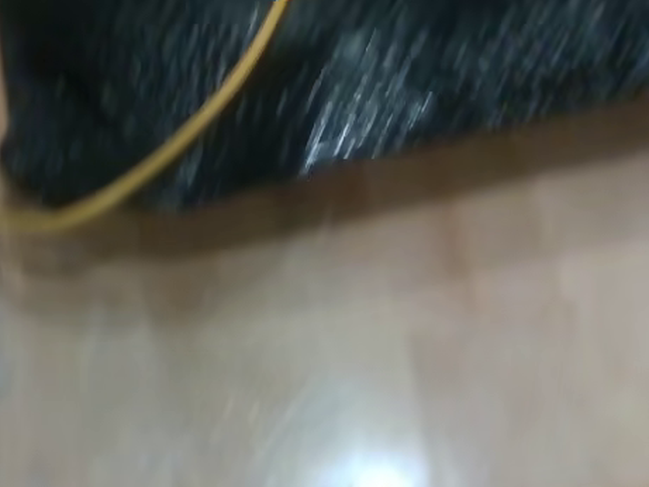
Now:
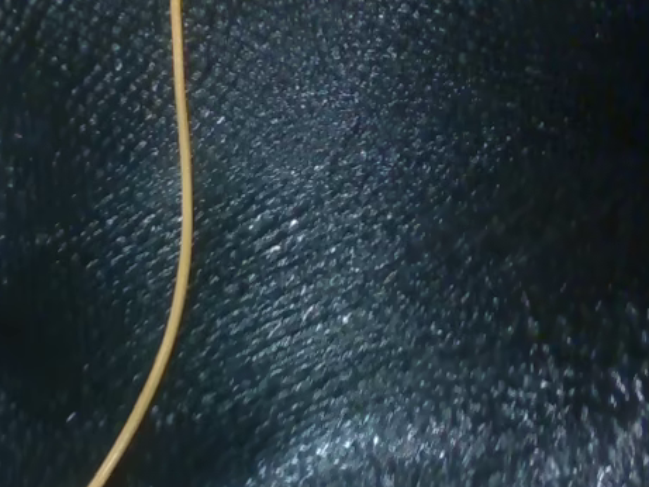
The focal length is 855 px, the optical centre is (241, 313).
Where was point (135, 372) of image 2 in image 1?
out of view
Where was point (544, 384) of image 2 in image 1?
out of view
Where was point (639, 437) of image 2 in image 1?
out of view
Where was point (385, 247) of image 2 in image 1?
out of view
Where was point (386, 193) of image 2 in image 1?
out of view
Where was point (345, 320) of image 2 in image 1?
out of view
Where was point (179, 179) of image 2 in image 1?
out of view
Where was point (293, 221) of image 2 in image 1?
out of view
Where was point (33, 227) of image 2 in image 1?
out of view
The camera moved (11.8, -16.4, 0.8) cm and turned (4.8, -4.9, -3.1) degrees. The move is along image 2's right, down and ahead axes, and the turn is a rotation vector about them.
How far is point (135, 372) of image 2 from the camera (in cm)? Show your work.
Same point in image 1: out of view, so can't triangulate
Depth by eye ~ 43.7 cm
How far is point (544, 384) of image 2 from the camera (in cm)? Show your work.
Same point in image 1: out of view, so can't triangulate
Depth by eye ~ 41.6 cm
